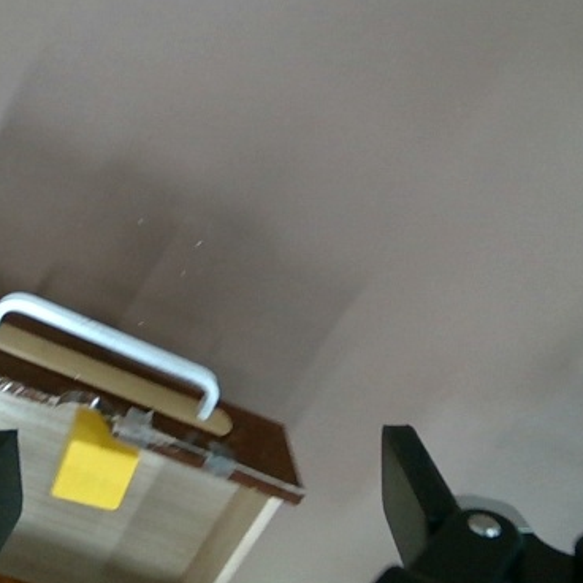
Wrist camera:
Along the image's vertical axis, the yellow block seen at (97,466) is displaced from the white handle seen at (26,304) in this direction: down.
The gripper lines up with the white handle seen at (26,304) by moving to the left.
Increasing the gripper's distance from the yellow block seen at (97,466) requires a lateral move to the right.
